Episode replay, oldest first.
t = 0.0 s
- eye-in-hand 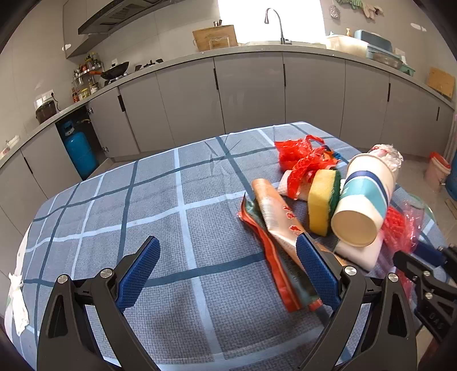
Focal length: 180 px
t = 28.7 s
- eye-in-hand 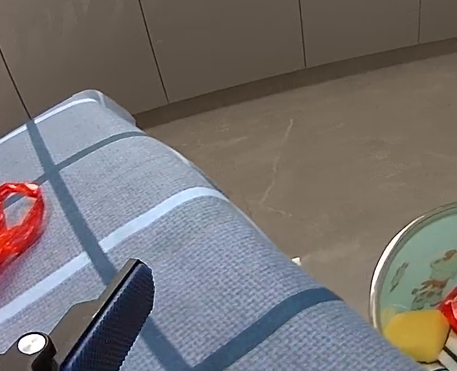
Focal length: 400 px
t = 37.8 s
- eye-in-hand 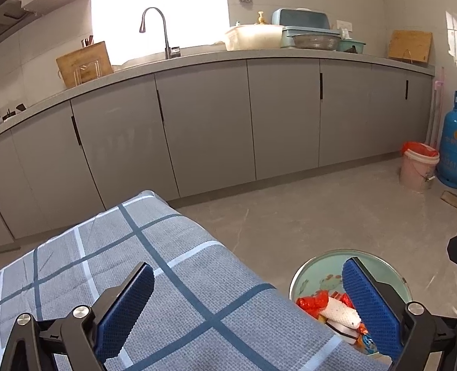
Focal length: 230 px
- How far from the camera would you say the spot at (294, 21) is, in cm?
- approximately 121.6 cm
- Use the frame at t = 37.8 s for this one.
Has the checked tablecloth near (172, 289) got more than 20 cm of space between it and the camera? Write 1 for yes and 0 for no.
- 1
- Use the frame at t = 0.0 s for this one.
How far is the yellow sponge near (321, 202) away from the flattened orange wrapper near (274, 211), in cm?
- approximately 5.6 cm
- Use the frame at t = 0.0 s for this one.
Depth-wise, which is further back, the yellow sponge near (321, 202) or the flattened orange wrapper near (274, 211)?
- the flattened orange wrapper
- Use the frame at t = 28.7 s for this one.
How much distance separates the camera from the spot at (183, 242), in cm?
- approximately 22.9 cm
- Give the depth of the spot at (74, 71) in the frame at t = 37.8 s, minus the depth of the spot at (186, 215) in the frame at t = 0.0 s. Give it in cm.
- 88.6 cm
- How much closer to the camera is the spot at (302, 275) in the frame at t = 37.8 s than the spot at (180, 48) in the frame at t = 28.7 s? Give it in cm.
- 67.9 cm
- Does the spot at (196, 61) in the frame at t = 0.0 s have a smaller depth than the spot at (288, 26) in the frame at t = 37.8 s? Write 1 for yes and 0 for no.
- 1
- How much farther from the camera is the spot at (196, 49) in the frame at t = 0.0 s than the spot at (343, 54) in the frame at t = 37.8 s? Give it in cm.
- 21.7 cm
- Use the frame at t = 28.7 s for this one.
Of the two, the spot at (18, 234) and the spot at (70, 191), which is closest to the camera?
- the spot at (18, 234)
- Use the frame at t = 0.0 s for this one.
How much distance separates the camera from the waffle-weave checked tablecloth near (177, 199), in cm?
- approximately 26.8 cm
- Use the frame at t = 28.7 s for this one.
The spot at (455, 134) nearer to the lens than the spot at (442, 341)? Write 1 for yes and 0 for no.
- 0
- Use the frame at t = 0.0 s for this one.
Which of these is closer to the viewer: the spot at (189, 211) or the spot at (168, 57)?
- the spot at (189, 211)
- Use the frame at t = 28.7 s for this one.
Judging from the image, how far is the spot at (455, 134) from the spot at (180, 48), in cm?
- approximately 79.1 cm
